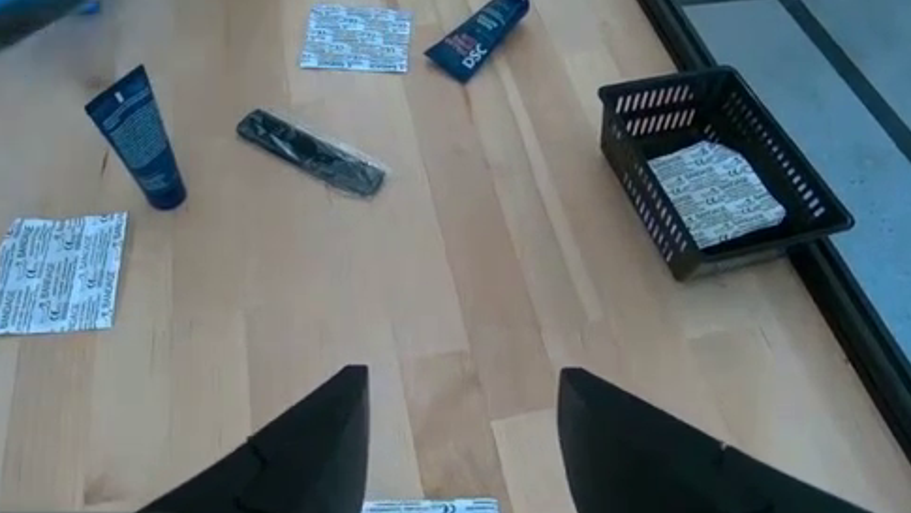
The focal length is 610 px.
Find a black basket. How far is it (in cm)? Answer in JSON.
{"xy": [667, 113], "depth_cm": 46.8}
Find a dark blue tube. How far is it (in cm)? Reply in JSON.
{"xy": [124, 113], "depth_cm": 37.0}
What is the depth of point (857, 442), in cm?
36.7
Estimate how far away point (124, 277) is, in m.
0.412
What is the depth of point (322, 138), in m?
0.479
